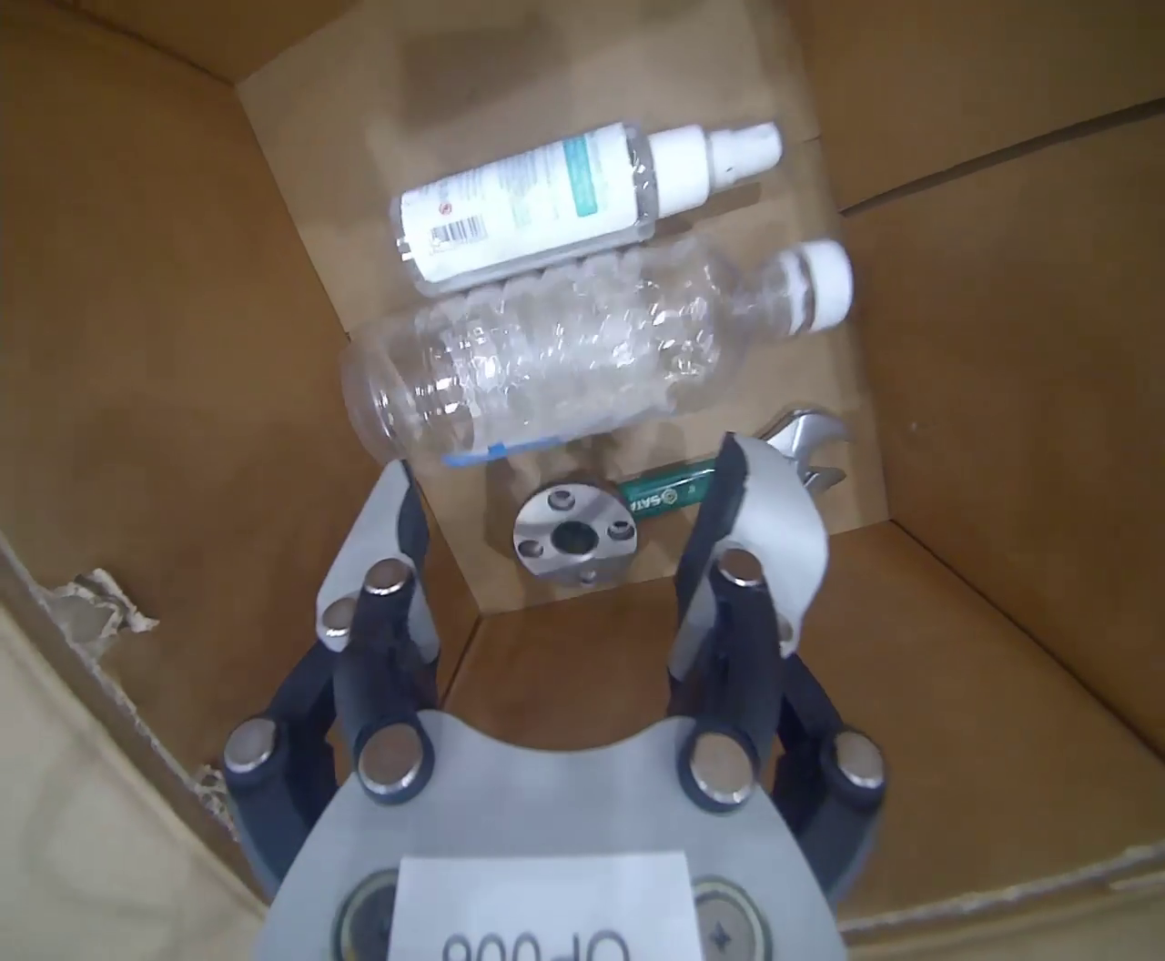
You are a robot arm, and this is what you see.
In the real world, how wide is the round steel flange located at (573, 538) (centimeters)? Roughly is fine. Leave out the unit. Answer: 6
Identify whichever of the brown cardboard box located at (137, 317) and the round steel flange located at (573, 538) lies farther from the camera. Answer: round steel flange
